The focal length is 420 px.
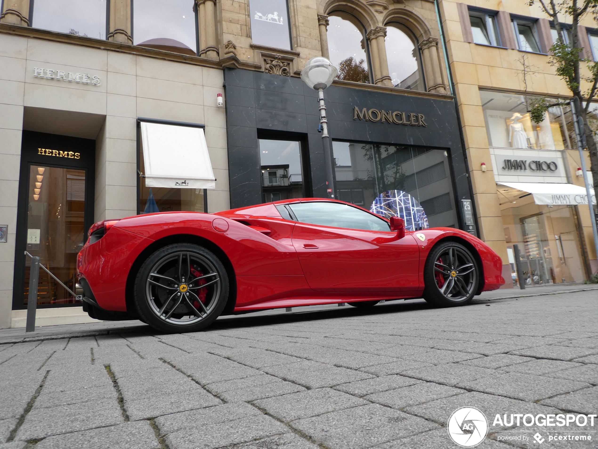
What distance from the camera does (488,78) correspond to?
14.1 metres

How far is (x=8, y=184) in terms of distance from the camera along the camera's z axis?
8047 mm

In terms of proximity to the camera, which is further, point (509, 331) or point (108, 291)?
point (108, 291)

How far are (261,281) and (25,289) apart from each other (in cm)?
719

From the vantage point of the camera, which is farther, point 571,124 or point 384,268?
point 571,124

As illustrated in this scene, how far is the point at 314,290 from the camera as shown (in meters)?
3.93

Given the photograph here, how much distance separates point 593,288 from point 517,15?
12530mm

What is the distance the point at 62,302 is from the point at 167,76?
5551mm

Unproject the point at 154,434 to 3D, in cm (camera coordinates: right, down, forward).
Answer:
(-33, 48, 96)

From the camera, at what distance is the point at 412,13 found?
14.1 metres

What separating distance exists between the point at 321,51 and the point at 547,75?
875cm

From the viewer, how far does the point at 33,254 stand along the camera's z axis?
28.6 feet

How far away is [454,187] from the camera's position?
12930 mm

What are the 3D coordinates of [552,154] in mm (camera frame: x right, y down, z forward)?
(8761, -2401, 14461)

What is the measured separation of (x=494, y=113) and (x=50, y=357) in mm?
15150

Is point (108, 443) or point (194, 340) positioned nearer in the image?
point (108, 443)

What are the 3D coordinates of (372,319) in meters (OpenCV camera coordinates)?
(0.64, 0.83, 3.64)

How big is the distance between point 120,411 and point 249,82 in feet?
33.9

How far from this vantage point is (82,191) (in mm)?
9656

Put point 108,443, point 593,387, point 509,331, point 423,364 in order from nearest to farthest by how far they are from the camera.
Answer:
point 108,443
point 593,387
point 423,364
point 509,331

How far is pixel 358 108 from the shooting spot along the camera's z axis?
39.1 feet

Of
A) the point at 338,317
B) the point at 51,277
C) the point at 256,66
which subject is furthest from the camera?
the point at 256,66

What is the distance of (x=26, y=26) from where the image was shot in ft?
29.0
